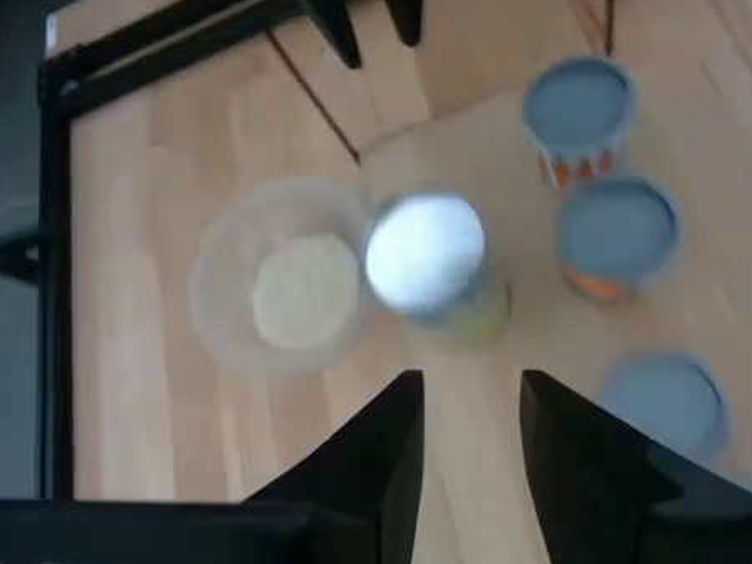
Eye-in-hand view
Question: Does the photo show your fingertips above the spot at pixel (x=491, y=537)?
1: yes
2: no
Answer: 1

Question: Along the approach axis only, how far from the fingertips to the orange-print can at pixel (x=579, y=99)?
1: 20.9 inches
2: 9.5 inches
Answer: 2

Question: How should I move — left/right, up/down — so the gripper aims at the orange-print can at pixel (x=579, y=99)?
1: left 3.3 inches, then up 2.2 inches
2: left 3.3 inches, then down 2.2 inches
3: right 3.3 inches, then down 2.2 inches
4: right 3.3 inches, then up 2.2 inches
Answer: 4

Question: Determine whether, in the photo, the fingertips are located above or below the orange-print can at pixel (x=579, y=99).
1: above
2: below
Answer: 2

